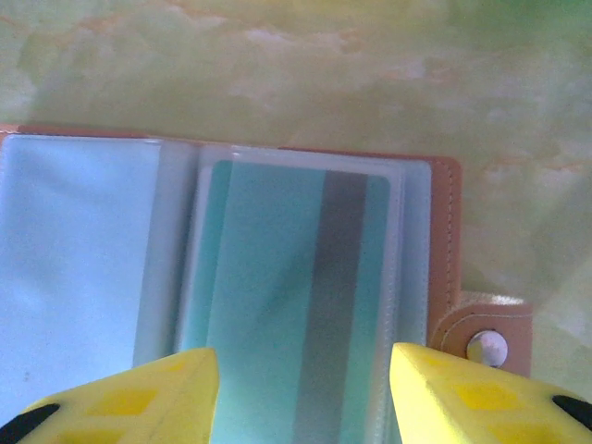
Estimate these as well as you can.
distance camera to the surface at (372, 234): 104 millimeters
the surface at (364, 268) vs the surface at (265, 106) farther: the surface at (265, 106)
the surface at (434, 291) camera depth: 106 millimeters
